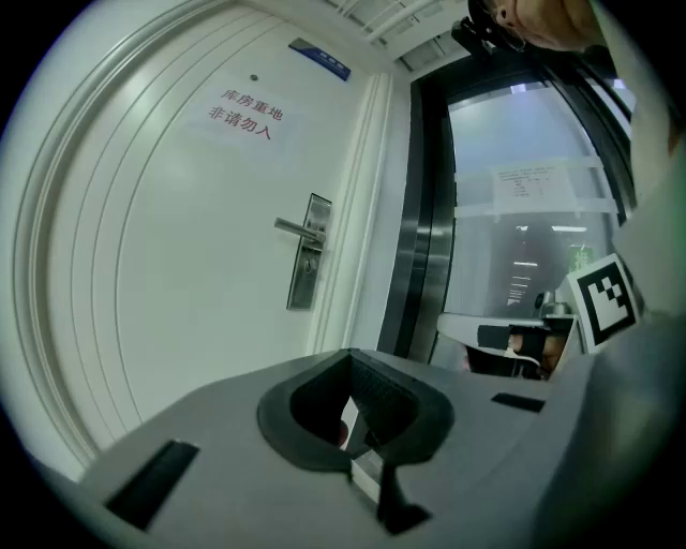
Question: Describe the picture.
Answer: A fisheye view over a grey and black gripper shows a white door with a handle and a sign in red Chinese characters, next to a dark-framed glass panel, with part of a person at the right.

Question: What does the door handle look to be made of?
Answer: It looks like it is made of metal.

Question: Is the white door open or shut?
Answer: The white door is shut.

Question: How far away does the point at (x=341, y=169) sit from the point where this was shot? A rough figure will do. Write numbers in words.
Answer: Nineteen inches

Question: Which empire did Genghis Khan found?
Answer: The Mongol Empire

Question: How far is the lock plate @ (x=309, y=252) from where the picture was taken? A rough figure will do. Write numbers in words.
Answer: Seventeen inches

